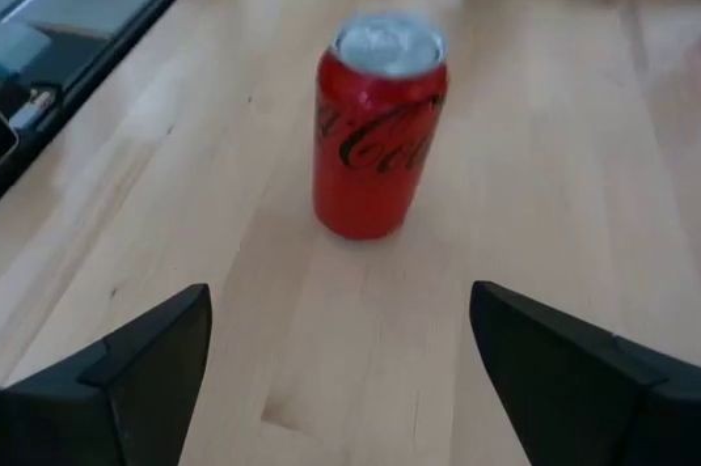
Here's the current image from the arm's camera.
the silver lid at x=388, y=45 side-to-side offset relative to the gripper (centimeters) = right 3
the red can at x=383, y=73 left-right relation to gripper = right
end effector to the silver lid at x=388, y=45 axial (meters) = 0.11
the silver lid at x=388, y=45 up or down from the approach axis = up
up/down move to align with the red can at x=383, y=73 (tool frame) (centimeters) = up 6
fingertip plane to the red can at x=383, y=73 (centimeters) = 10
